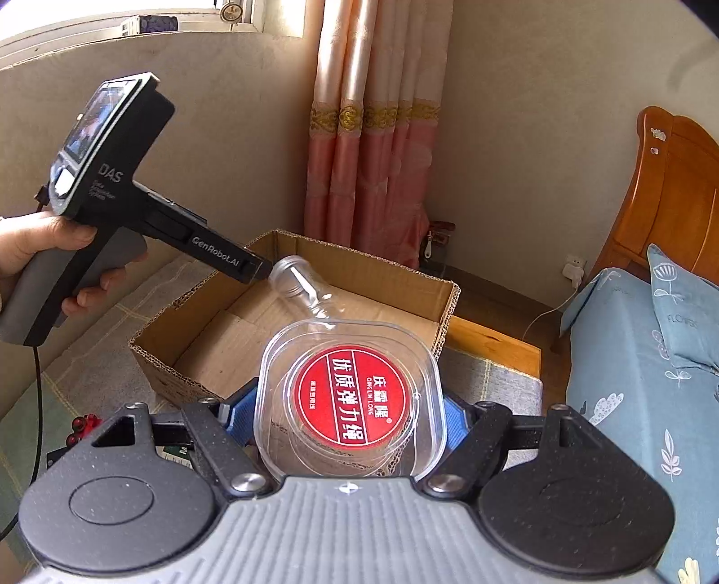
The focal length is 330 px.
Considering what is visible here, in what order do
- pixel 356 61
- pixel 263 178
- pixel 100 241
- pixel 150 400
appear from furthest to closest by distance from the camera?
pixel 263 178, pixel 356 61, pixel 150 400, pixel 100 241

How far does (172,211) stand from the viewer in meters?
0.160

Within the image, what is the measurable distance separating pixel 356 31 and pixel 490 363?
605 millimetres

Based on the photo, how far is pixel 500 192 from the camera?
3.707 feet

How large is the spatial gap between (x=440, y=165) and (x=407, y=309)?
98.4 centimetres

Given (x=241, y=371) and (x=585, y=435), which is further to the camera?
(x=241, y=371)

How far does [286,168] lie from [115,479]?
734 millimetres

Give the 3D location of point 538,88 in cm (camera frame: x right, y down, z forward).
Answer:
(65.2, -76.1, 83.2)

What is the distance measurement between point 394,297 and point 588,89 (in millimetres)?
1106

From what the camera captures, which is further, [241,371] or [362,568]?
[241,371]

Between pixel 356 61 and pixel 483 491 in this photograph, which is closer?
pixel 483 491

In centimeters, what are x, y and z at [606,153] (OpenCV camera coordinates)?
(91.0, -55.2, 82.8)

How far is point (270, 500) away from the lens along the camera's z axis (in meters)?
0.052

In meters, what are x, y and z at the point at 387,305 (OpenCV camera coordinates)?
(0.048, -0.004, 0.428)

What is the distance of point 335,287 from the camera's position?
0.445 meters

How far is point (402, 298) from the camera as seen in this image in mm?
413

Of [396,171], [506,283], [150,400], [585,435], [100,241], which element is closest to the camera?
[585,435]

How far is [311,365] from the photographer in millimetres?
120

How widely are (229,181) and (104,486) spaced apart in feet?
1.943

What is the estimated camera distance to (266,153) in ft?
1.986

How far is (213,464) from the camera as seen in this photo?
0.204 feet

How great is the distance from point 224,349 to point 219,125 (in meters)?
0.376

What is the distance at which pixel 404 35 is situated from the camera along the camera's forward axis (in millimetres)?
550
